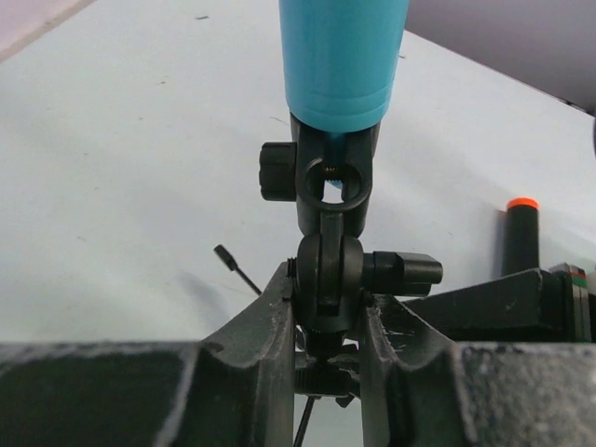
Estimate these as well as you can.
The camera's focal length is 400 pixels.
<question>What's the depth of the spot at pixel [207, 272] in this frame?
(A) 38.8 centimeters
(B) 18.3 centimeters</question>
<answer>(A) 38.8 centimeters</answer>
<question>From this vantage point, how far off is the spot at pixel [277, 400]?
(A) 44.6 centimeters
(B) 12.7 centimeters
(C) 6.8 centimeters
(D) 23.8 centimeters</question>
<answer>(C) 6.8 centimeters</answer>
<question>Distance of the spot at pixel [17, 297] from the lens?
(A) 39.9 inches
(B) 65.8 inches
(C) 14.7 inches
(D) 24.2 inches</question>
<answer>(C) 14.7 inches</answer>
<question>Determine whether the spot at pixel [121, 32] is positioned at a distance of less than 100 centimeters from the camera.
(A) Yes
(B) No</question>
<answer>(A) Yes</answer>
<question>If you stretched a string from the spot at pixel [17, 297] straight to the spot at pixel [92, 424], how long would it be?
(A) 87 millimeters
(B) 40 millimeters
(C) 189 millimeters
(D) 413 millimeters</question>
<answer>(D) 413 millimeters</answer>
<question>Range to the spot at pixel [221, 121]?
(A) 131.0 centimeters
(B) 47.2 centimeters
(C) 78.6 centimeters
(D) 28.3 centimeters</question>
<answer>(B) 47.2 centimeters</answer>
